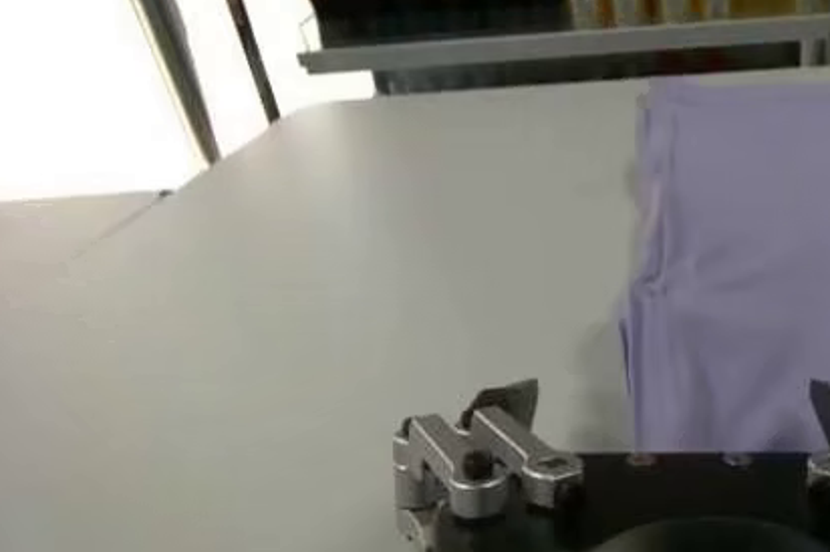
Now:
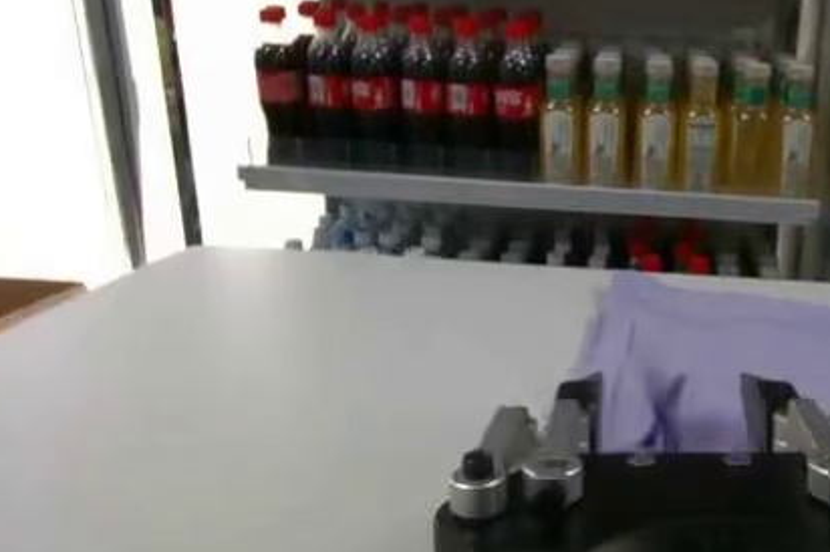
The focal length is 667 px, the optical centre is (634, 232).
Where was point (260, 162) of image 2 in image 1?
[315, 47]
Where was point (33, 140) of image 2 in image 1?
[96, 63]
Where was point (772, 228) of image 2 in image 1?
[794, 46]
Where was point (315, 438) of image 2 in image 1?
[459, 203]
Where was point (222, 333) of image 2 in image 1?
[364, 156]
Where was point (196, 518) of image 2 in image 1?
[401, 249]
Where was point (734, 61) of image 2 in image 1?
out of view
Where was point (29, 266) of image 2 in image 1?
[124, 181]
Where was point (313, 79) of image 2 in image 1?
out of view
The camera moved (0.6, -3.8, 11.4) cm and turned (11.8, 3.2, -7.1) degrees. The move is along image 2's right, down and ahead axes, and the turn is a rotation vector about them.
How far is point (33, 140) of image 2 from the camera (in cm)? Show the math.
In image 1: (96, 63)
Lens distortion: small
Corrected for the turn = (96, 63) rotated by (-11.8, -3.2, 7.1) degrees = (73, 132)
Shift in x = 73 − 33 = 40 px
Pixels from centre = 73 − 634 = -561 px
Depth = (focal length × move right − pixels from centre × move ahead) ÷ shift = (667 × 0.6 − (-561) × 11.4) ÷ 40 = (400.2 − (-6395.4)) ÷ 40 = 6795.6 ÷ 40 = 169.9 cm
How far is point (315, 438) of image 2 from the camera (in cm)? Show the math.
In image 1: (459, 203)
Lens distortion: small
Corrected for the turn = (459, 203) rotated by (-11.8, -3.2, 7.1) degrees = (413, 317)
Shift in y = 317 − 438 = -121 px
Pixels from centre = 317 − 232 = 85 px
Depth = (focal length × move down − pixels from centre × move ahead) ÷ shift = (667 × (-3.8) − 85 × 11.4) ÷ (-121) = (-2534.6 − 969) ÷ (-121) = -3503.6 ÷ (-121) = 29.0 cm
